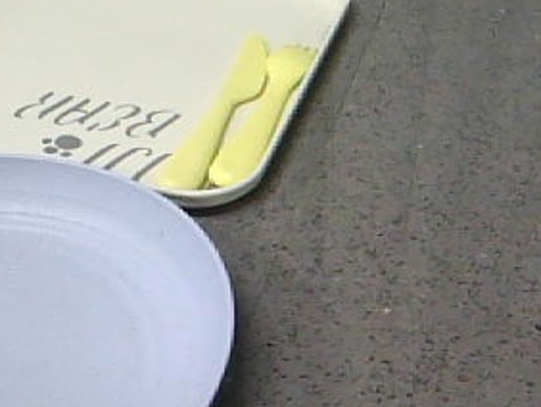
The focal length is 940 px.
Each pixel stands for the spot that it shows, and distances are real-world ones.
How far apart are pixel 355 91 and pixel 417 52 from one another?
6.6 cm

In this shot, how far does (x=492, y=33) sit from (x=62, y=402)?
15.18 inches

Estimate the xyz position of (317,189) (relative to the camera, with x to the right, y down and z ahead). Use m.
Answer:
(0.024, -0.007, 0.480)

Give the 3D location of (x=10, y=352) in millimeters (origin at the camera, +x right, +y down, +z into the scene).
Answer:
(-102, 59, 388)

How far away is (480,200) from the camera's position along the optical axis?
18.57 inches

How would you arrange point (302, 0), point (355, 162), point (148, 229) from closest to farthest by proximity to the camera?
point (148, 229)
point (355, 162)
point (302, 0)

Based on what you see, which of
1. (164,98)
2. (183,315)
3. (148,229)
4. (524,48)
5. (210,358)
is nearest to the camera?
(210,358)

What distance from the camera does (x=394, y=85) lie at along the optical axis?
1.848 feet

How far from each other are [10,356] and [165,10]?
0.308 m

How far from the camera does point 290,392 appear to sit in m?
0.373

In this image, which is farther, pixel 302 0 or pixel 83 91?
pixel 302 0

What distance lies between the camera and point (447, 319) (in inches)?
15.89

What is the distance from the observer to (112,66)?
0.570m

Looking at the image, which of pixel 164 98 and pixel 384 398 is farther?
pixel 164 98

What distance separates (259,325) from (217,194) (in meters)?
0.079

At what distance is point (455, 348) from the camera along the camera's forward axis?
39.0 cm

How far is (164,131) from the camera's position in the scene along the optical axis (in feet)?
1.693

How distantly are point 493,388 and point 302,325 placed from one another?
85 millimetres

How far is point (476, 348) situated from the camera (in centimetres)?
39.0

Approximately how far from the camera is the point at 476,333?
0.397m

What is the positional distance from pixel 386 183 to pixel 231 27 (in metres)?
0.183

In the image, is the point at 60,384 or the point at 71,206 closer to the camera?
the point at 60,384

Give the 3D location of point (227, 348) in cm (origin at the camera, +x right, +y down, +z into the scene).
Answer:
(-1.6, 5.3, 34.7)
